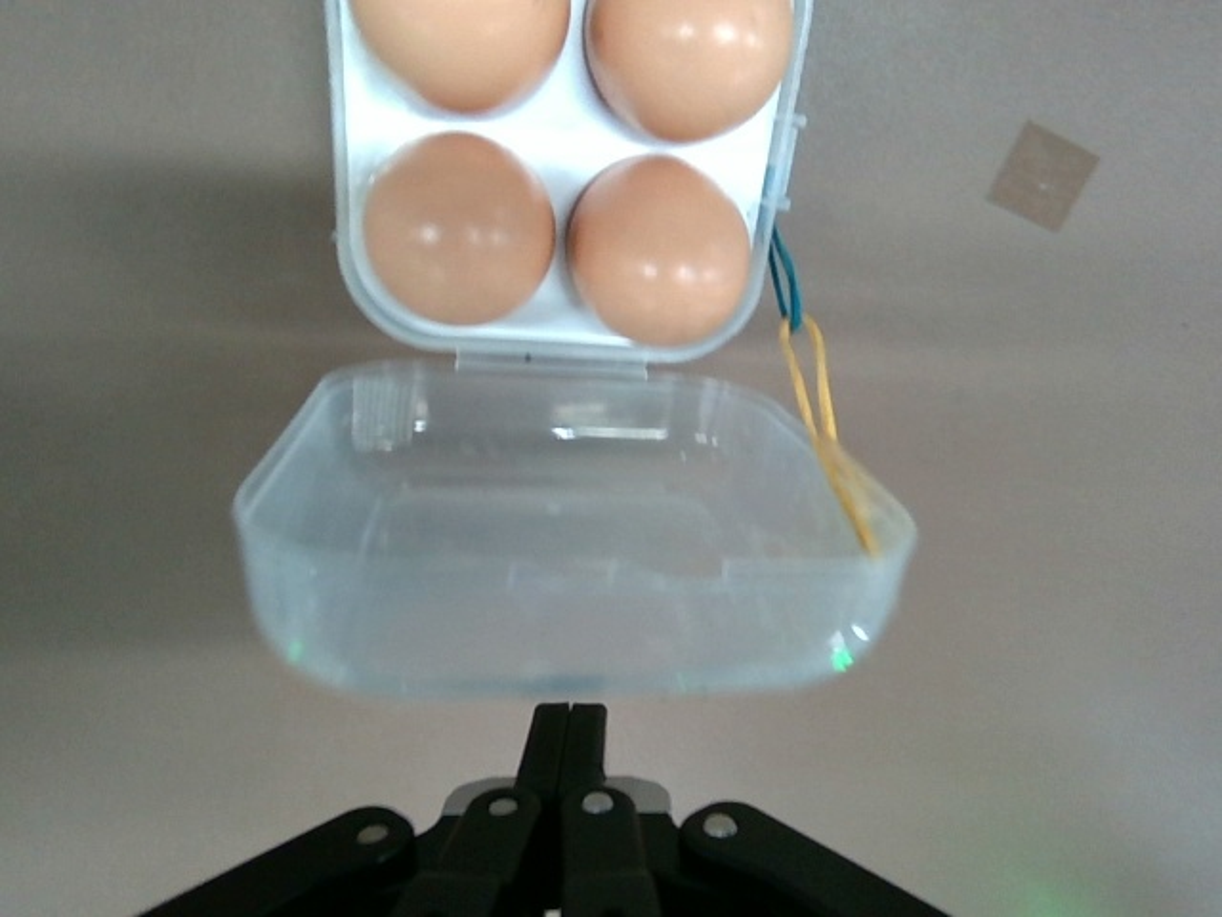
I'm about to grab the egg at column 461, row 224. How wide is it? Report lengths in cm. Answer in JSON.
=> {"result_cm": 4.0}
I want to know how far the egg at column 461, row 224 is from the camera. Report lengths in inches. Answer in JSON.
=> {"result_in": 6.0}
